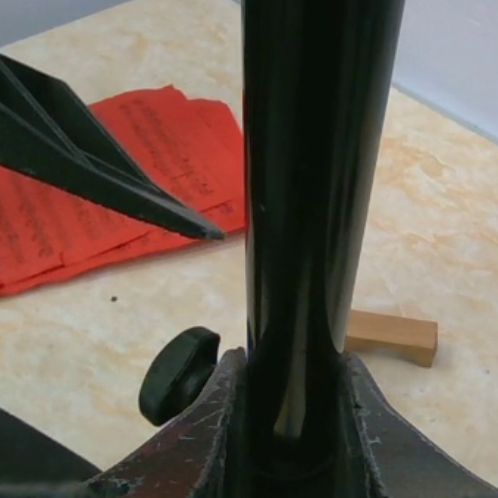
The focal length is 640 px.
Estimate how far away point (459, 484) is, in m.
0.077
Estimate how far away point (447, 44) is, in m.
0.672
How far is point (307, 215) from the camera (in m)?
0.088
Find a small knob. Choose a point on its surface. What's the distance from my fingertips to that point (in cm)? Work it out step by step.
Where the fingertips would meet: at (299, 367), depth: about 14.9 cm
Small knob: at (184, 363), depth: about 16.4 cm
Forward = object depth - fingertip depth = 16.4 - 14.9 = 1.5 cm
Right of the fingertips: about -3.0 cm
Down from the fingertips: about 0.1 cm
Distance = sqrt(forward^2 + right^2 + down^2) = sqrt(1.5^2 + (-3.0)^2 + 0.1^2) = 3.4 cm
